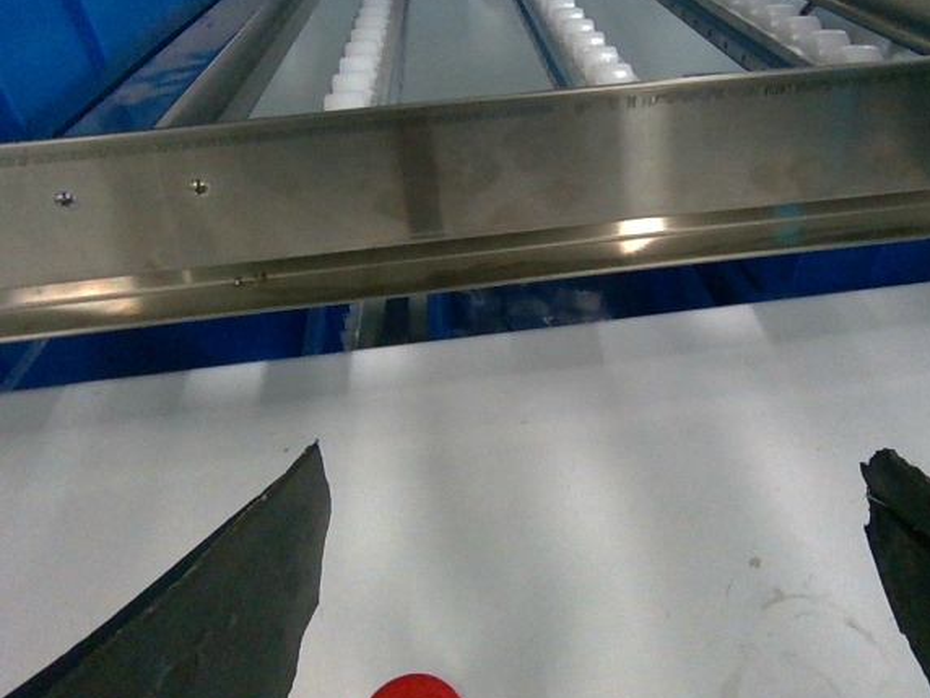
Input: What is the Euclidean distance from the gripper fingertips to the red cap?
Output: Around 15.9 cm to the red cap.
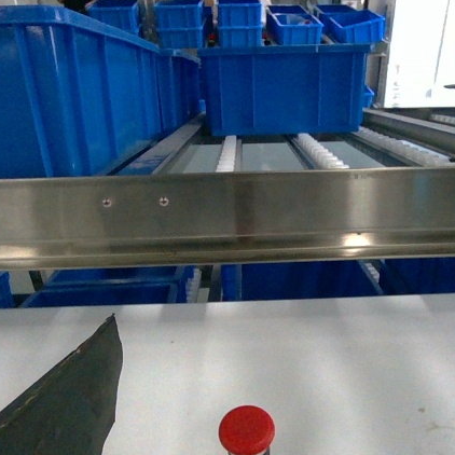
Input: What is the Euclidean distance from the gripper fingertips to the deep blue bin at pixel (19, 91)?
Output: Around 41.3 cm to the deep blue bin at pixel (19, 91).
